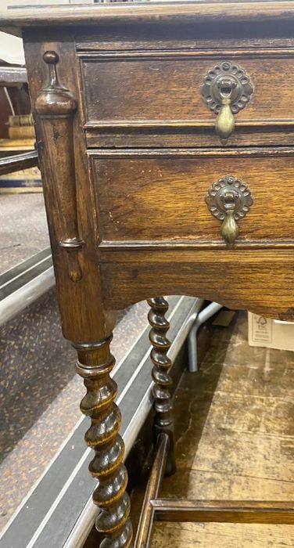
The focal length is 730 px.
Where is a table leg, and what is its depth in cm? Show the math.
Pixel: (105, 442)
Opposite edges: (92, 344), (117, 547)
Size in the image = √((117 - 92)² + (547 - 344)²) = 205 px
True size ≈ 23.3 cm
Depth = focal length × true size / size in the image = 730 × 23.3 / 205 = 83.0 cm
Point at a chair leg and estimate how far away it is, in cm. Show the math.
Pixel: (194, 334)
Opposite edges: (188, 370), (211, 302)
Size in the image = √((211 - 188)² + (370 - 302)²) = 72 px
True size ≈ 15.1 cm
Depth = focal length × true size / size in the image = 730 × 15.1 / 72 = 153.1 cm
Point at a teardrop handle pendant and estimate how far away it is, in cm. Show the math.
Pixel: (226, 95)
Opposite edges: (223, 144), (228, 61)
Size in the image = √((228 - 223)² + (144 - 61)²) = 83 px
True size ≈ 8.1 cm
Depth = focal length × true size / size in the image = 730 × 8.1 / 83 = 71.2 cm
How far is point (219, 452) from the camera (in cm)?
129.0
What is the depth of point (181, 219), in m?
0.76
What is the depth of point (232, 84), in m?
0.72
